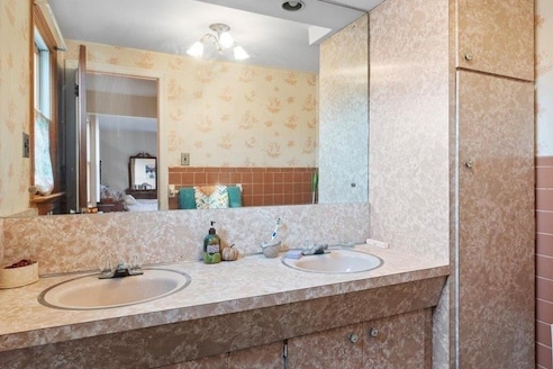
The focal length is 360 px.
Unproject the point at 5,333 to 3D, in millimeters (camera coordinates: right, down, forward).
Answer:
(-677, 373, 937)

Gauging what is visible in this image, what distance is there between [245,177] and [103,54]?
82 centimetres

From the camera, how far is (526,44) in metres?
1.66

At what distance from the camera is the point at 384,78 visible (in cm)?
187

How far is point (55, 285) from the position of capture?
4.36 feet

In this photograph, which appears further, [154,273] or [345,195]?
[345,195]

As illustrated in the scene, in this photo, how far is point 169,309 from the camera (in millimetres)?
1067

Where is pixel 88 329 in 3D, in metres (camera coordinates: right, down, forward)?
(-0.50, 0.39, 0.99)

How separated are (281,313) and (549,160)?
147cm

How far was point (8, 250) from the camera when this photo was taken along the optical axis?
4.60 ft

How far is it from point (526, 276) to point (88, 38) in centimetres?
229

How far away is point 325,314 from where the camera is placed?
1319 millimetres

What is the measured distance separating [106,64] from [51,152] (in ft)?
1.43

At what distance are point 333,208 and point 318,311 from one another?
2.43ft

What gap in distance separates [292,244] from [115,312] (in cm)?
98

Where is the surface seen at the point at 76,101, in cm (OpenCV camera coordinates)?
(-85, -35, 158)

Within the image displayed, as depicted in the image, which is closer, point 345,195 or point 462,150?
point 462,150

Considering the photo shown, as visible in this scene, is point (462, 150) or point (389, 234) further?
point (389, 234)

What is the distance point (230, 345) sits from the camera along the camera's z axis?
1205 millimetres

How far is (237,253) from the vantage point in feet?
5.44

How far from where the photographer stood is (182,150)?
171cm
